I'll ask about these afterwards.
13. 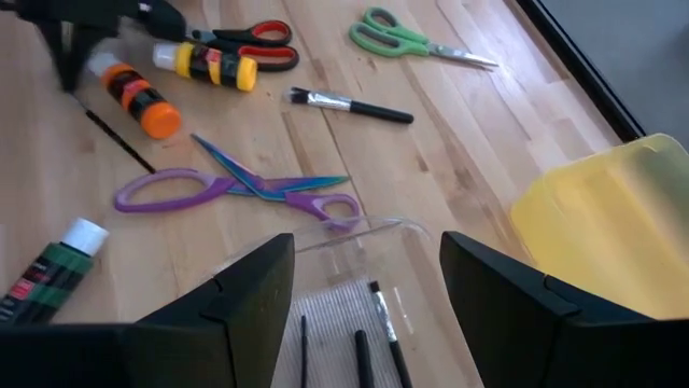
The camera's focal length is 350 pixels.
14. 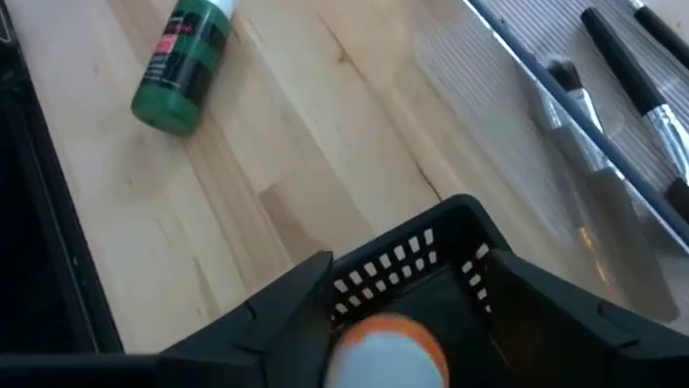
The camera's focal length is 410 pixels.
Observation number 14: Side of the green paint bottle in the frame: left.
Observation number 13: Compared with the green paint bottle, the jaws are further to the right in the image.
